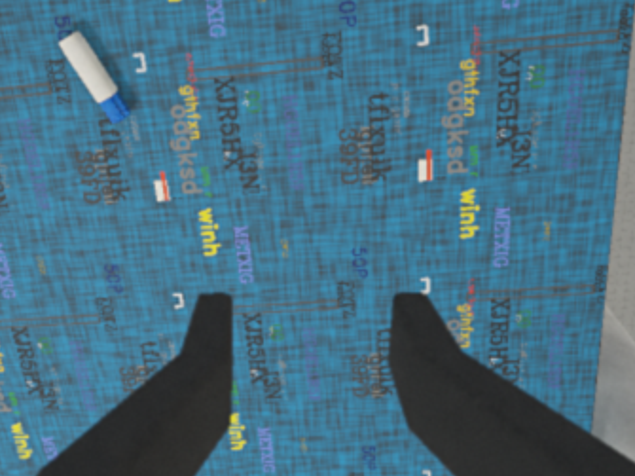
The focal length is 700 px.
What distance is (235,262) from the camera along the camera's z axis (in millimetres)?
447

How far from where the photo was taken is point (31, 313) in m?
0.457

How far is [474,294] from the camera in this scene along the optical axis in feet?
1.526

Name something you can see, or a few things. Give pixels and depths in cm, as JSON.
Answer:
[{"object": "plug", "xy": [95, 76], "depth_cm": 37.4}]

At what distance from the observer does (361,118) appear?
16.02 inches

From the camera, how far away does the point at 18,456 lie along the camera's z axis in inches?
20.20

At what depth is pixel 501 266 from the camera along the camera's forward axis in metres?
0.456

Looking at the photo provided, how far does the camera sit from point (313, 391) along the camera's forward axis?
495 millimetres
